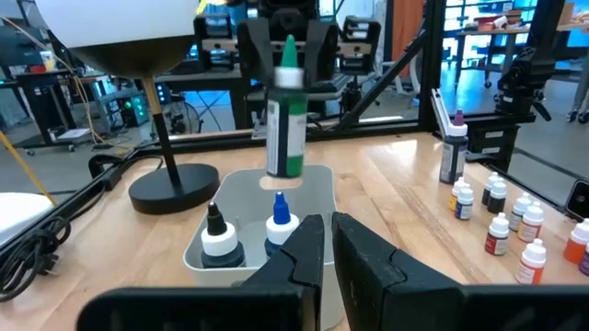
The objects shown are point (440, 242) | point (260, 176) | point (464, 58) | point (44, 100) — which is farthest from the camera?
point (464, 58)

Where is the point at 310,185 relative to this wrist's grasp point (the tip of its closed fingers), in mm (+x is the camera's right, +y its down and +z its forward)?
(9, 4, 300)

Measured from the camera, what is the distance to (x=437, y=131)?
28.77 inches

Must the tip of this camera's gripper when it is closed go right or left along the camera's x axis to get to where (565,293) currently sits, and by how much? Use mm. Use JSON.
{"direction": "right", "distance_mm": 22}

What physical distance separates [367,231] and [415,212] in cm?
36.4

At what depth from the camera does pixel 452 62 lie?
4600mm

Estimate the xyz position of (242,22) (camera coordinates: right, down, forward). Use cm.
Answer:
(-5.0, -13.3, 27.1)

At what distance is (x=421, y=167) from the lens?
0.55 metres

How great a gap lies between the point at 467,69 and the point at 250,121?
466.3cm

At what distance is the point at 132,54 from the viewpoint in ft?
1.26

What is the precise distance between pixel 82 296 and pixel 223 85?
3.057ft

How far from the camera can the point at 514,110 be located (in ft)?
2.46

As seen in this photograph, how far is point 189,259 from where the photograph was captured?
243 millimetres

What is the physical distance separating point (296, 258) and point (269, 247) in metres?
0.18

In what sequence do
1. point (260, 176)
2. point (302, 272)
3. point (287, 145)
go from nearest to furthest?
point (302, 272), point (287, 145), point (260, 176)

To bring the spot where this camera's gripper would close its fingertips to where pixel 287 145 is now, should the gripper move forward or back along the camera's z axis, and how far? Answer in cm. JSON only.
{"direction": "forward", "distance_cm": 15.1}

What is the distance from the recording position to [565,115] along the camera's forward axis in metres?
3.50

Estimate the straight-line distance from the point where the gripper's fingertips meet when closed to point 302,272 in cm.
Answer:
4.7

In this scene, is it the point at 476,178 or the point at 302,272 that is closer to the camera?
the point at 302,272

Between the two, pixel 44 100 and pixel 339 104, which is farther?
pixel 44 100

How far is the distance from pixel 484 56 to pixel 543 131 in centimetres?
193.6

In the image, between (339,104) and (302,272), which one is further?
(339,104)

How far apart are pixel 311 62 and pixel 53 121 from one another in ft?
15.43

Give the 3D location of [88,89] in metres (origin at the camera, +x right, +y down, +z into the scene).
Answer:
(-2.787, -1.059, 3.952)

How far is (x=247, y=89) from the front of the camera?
107.7 cm

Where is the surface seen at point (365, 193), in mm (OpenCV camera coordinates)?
(111, 40, 481)

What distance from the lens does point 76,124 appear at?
13.334 ft
